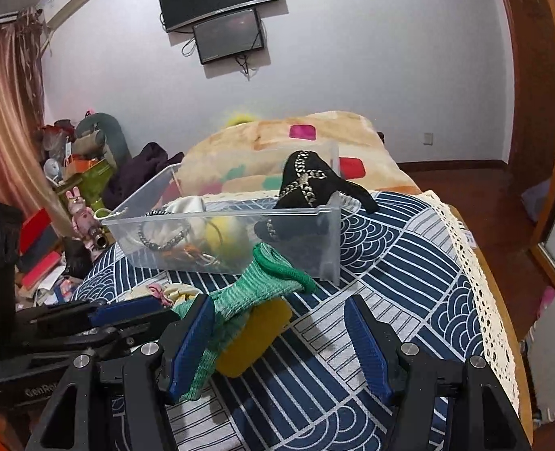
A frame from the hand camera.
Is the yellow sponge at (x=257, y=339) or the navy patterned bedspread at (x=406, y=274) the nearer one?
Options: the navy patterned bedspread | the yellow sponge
the yellow sponge

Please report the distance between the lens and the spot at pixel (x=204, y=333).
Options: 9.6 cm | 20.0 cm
9.6 cm

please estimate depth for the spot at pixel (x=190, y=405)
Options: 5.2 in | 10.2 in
5.2 in

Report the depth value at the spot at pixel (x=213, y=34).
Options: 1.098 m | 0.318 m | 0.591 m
1.098 m

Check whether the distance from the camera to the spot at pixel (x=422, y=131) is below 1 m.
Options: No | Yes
No

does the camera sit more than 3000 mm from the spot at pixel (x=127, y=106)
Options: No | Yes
No

